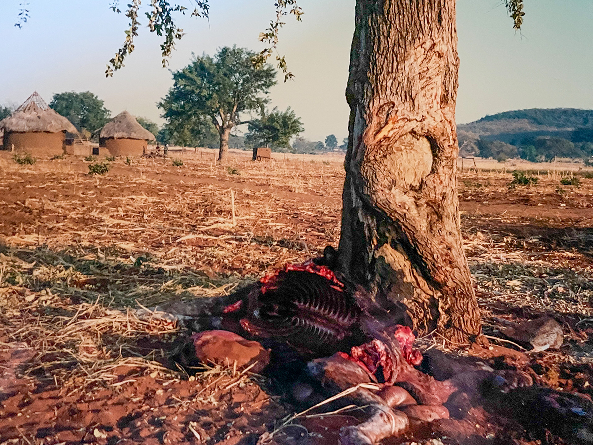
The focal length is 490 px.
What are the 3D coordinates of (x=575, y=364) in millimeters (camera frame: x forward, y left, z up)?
(3010, -1695, -861)

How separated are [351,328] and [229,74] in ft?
117

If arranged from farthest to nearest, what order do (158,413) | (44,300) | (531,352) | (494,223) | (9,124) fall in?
(9,124)
(494,223)
(44,300)
(531,352)
(158,413)

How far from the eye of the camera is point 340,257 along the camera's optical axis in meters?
3.68

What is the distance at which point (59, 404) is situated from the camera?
7.73 ft

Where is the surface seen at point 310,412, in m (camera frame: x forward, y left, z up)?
(2.35, -0.07, -0.90)

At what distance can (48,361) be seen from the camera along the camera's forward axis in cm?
287

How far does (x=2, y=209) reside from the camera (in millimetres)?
8007

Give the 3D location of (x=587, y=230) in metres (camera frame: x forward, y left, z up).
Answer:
(7.41, -4.37, -0.12)

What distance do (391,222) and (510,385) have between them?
1201 millimetres

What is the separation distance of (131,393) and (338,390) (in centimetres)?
105

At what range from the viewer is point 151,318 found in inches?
139

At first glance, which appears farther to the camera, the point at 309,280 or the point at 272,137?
the point at 272,137

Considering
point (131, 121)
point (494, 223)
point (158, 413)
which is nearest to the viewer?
point (158, 413)

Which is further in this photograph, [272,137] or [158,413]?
[272,137]

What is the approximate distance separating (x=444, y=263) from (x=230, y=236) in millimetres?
3798

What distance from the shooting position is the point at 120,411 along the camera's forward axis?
233cm

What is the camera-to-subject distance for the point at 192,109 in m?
34.9

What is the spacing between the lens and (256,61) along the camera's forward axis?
169 inches

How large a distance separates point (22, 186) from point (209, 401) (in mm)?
10411

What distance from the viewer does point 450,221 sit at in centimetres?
343

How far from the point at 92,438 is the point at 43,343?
1280 millimetres

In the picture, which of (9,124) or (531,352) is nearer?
(531,352)
